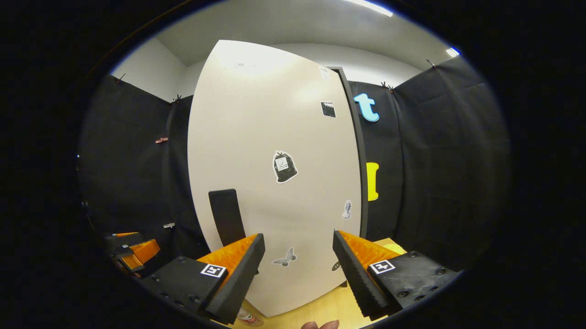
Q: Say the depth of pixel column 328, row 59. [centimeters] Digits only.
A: 102.6
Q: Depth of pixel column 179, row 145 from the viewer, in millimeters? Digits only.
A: 745
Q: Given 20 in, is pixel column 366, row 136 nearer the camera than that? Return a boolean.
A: false
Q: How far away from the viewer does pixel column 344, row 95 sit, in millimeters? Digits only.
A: 347
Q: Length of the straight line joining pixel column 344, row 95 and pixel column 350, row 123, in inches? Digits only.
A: 3.9
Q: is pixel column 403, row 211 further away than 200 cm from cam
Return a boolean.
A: false
